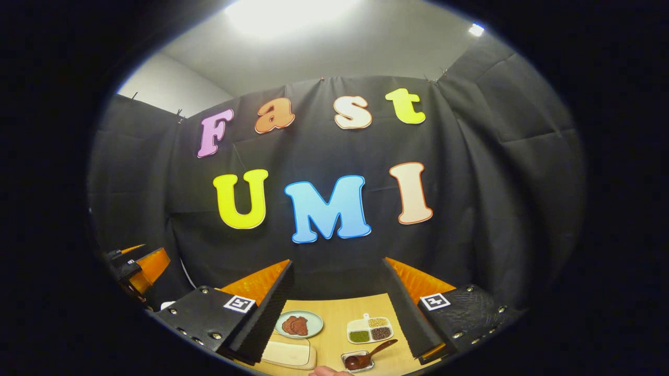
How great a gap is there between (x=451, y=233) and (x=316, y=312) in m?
0.72

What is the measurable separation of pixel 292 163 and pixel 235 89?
218.2cm

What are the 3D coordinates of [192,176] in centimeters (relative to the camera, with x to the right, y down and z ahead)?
(-80.7, -9.6, 67.9)

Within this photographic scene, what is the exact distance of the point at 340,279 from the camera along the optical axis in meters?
0.64

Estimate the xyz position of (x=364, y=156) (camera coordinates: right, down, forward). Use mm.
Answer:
(123, -170, 700)

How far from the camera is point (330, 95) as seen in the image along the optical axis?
766 millimetres

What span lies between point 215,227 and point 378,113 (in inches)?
40.96

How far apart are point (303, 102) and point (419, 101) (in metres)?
0.65

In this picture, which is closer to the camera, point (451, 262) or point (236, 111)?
point (451, 262)

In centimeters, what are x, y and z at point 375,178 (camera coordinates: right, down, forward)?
(16.7, -5.9, 68.4)

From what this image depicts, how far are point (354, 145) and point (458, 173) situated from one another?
1.687 ft

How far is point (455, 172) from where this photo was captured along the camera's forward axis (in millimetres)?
633

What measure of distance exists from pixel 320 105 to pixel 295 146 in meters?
0.29

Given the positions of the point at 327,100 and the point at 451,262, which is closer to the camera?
the point at 451,262

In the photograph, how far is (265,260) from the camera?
2.152 feet

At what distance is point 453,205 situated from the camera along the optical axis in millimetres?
622

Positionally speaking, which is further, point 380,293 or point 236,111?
point 236,111

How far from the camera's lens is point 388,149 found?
701mm

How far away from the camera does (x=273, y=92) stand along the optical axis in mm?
779

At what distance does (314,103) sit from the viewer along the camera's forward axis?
75.9 cm

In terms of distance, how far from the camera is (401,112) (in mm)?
726
